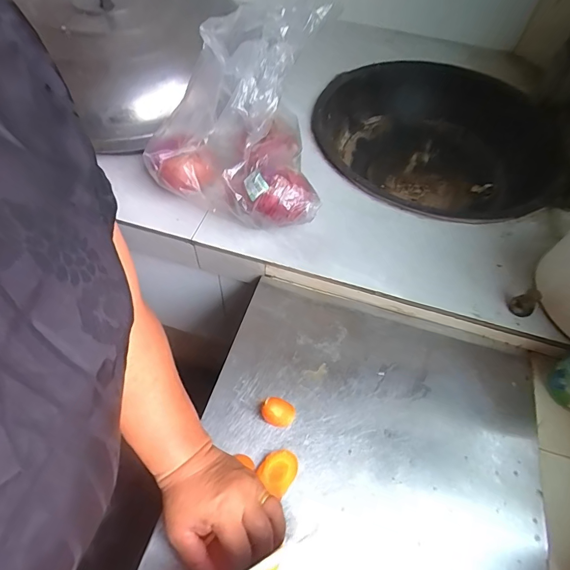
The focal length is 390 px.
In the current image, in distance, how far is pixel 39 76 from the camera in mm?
170

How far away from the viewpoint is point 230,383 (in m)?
0.49

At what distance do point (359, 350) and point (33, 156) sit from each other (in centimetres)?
43.8

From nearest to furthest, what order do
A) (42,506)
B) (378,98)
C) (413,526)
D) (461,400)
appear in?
(42,506)
(413,526)
(461,400)
(378,98)

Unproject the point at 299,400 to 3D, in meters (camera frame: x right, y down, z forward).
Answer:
(0.017, 0.141, 0.481)

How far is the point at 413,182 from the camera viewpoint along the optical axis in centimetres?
82.1

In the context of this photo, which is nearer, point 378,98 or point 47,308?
point 47,308

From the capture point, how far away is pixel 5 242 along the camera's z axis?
157 mm

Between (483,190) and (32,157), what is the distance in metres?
0.80

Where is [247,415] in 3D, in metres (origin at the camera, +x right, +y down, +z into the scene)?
(-0.044, 0.155, 0.466)

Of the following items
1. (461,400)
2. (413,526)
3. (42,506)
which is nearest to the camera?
(42,506)

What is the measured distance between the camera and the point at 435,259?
1.851ft

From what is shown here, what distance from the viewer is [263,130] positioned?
0.54 meters

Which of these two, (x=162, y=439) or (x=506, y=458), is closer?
(x=162, y=439)

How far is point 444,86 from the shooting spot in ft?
2.60

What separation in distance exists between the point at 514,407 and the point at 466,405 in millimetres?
59

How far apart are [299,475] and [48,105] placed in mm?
401

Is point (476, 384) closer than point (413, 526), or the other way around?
point (413, 526)

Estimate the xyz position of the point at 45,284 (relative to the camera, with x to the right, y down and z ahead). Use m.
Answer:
(-0.103, 0.000, 0.171)

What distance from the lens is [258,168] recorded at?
530 mm

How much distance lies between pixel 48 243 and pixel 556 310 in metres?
0.58

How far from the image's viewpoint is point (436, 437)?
0.46 metres

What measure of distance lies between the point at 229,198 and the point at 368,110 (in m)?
0.46
